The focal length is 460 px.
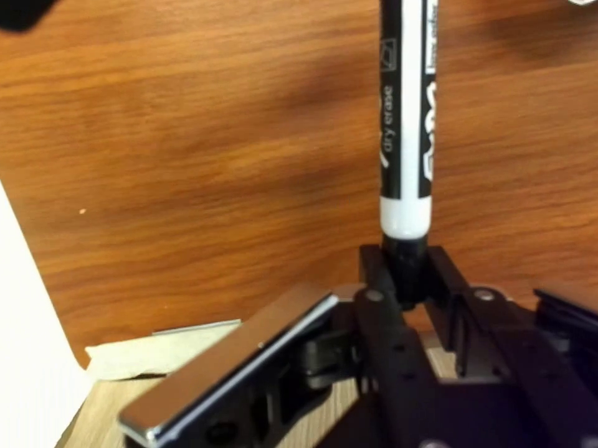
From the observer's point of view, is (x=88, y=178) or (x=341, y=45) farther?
(x=88, y=178)

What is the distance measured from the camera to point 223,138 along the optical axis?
0.208 m

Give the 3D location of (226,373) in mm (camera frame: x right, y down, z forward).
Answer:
(-15, 31, 97)

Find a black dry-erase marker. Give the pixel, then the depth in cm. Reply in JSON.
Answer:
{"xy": [407, 124], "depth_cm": 13.4}

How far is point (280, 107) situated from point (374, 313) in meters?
0.117

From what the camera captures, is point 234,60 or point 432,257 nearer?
point 432,257

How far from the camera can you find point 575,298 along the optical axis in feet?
0.380

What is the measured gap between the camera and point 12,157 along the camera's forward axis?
0.708ft

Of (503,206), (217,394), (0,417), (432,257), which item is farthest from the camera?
(0,417)

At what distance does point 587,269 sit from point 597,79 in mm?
93

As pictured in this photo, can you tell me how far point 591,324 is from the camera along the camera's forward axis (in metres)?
0.109

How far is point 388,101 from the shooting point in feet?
0.439

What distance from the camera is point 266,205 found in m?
0.218

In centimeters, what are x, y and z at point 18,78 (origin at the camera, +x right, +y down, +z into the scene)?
(-11.9, -6.2, 20.3)

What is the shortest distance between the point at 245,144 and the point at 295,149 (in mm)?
22

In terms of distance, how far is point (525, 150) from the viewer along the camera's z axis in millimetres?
202

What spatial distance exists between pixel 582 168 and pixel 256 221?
0.506ft

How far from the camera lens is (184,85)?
0.200 m
